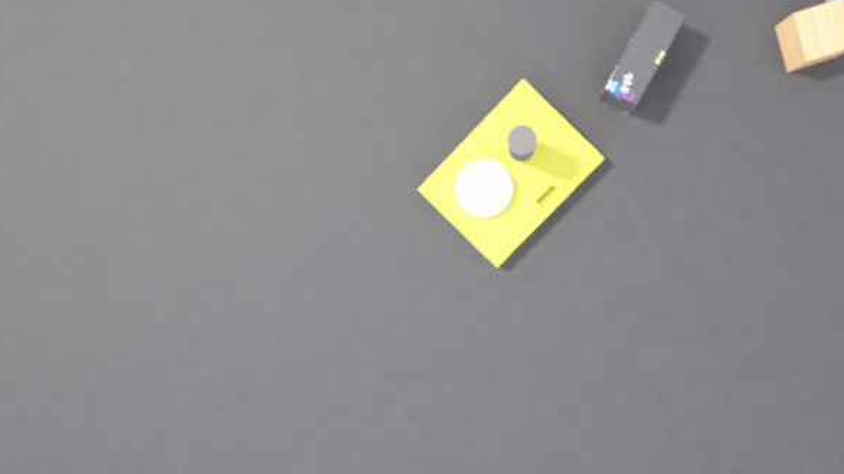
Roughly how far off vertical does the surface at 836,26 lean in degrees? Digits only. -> 90
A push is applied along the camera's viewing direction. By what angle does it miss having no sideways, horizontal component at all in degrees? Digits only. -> 8
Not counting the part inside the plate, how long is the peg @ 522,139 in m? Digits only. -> 0.056
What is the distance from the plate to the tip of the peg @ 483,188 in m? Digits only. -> 0.008
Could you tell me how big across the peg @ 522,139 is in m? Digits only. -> 0.019
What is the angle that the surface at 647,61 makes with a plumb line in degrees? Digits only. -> 90
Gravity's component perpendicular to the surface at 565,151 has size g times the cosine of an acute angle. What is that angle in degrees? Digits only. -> 0
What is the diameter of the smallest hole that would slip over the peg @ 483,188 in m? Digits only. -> 0.041
